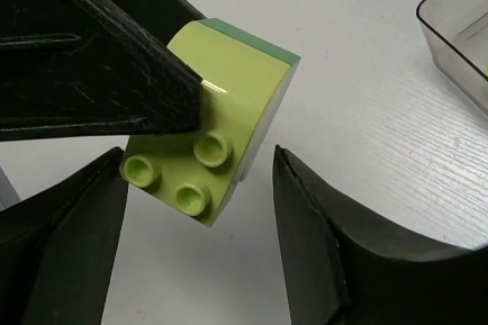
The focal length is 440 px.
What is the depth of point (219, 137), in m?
0.110
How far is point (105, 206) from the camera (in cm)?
11.8
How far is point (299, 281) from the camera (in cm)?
10.3
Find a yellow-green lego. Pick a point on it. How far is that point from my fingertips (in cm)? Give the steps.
Where the fingertips would meet: pixel (199, 159), depth ≈ 14.9 cm
Yellow-green lego: pixel (191, 171), depth ≈ 11.9 cm
Forward = object depth - fingertip depth = 11.9 - 14.9 = -3.0 cm
Right of the fingertips ≈ -0.1 cm
Down from the fingertips ≈ 0.0 cm
Distance = sqrt(forward^2 + right^2 + down^2) = sqrt((-3.0)^2 + (-0.1)^2 + 0.0^2) = 3.0 cm
